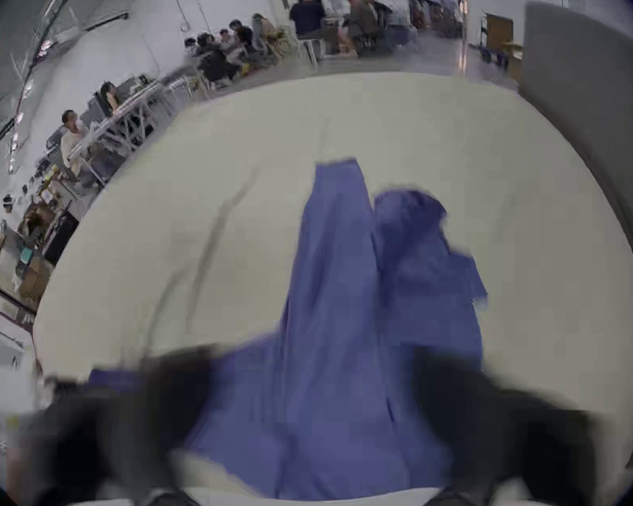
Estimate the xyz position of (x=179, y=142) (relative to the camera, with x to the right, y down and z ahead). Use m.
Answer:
(-0.559, -0.449, 0.740)

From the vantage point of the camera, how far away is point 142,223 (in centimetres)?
49.2

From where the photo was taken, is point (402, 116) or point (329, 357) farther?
point (402, 116)

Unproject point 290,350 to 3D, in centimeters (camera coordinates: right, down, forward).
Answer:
(-3.2, 12.5, 27.0)

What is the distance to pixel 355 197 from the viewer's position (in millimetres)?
381

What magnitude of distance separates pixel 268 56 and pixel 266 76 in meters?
1.08

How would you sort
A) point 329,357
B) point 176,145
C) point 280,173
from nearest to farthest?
point 329,357 → point 280,173 → point 176,145

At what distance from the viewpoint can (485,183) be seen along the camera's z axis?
0.35 meters

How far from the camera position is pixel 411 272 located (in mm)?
290

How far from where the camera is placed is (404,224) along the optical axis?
1.042 ft

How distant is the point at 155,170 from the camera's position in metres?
0.66

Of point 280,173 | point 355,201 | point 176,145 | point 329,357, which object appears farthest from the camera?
point 176,145

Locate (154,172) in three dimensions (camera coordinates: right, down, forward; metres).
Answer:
(-0.585, -0.287, 0.646)

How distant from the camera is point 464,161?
390 mm

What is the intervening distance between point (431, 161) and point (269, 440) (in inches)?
21.43

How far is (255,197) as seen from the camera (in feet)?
1.43

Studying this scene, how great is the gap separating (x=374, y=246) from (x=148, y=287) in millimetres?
433

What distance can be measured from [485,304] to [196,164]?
0.76 m

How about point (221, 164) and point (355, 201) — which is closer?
point (355, 201)

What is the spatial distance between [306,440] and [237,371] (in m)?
0.13

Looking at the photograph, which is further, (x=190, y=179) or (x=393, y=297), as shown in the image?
(x=190, y=179)

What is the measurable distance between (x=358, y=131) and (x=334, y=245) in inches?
13.58

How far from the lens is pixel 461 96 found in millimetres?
565
